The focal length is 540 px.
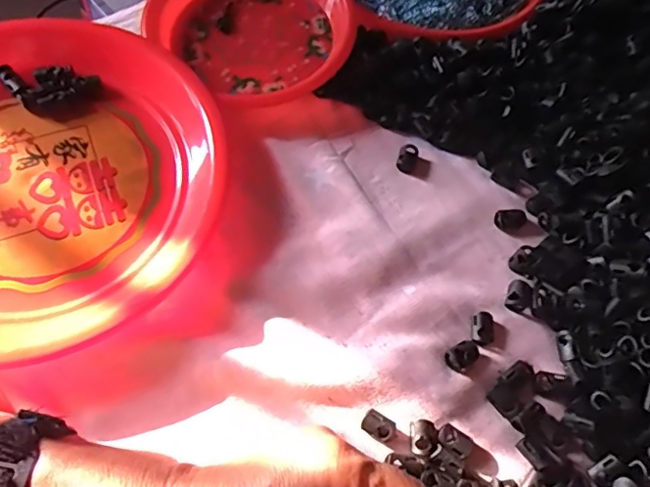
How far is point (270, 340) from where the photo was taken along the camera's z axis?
33.1 cm

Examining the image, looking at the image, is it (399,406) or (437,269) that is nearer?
(399,406)

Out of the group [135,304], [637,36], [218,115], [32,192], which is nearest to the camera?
[135,304]

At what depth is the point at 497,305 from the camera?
1.183 feet

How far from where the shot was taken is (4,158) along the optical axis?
362 mm

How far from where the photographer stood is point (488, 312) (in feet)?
1.171

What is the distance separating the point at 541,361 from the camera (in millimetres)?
348

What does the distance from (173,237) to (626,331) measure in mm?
289

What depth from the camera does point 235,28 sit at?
438 millimetres

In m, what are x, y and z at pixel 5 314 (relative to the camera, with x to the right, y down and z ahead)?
(-0.193, 0.043, 0.321)

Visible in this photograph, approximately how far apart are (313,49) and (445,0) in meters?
0.121

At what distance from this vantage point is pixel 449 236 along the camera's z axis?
0.385 metres

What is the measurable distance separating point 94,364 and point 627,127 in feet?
1.315

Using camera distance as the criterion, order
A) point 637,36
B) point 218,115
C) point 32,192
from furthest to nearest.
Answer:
point 637,36 > point 218,115 > point 32,192

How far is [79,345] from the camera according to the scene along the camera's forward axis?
11.66 inches

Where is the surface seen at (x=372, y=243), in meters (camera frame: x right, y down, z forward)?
(0.032, 0.000, 0.369)

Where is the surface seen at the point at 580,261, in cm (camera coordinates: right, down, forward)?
(17.0, 1.2, 37.0)

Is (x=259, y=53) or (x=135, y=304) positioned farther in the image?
(x=259, y=53)

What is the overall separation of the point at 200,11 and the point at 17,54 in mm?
144

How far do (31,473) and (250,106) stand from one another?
272mm

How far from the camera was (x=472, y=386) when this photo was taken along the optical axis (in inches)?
13.18

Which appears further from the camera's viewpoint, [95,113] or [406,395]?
[95,113]

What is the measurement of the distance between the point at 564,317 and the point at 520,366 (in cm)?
4.6
